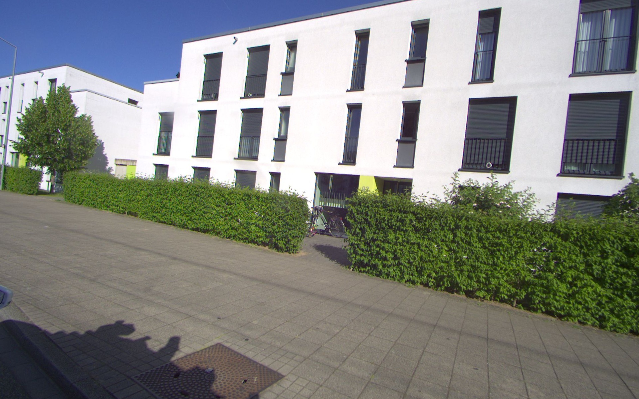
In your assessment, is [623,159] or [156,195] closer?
[623,159]

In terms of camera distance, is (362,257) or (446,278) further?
(362,257)

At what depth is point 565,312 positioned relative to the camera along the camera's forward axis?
5.15 meters

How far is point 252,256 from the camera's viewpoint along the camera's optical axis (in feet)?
24.4

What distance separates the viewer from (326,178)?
15.0m

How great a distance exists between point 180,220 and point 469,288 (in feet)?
29.6

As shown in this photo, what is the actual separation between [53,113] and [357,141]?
18.2 metres

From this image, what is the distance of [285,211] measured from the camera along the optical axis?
27.1 ft

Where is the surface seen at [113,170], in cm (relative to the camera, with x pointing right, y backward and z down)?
(-1552, -2459, -273)

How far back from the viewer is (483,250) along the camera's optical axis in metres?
5.82

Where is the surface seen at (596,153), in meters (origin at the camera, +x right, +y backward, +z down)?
(8.00, -9.54, -1.54)

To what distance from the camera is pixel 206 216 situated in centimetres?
1015

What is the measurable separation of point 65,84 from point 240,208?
23.8 m

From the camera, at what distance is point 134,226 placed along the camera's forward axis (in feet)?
33.3

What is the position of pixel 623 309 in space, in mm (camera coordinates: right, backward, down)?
(4411, -4786, 1411)

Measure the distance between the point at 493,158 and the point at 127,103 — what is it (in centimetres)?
2897

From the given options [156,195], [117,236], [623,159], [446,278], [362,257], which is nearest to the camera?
[446,278]

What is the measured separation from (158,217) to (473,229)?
34.3 feet

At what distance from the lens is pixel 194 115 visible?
17306mm

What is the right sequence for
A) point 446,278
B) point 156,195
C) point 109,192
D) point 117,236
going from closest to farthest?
point 446,278
point 117,236
point 156,195
point 109,192

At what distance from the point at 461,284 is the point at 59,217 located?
12028 millimetres

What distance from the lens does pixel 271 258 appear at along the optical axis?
7.40m
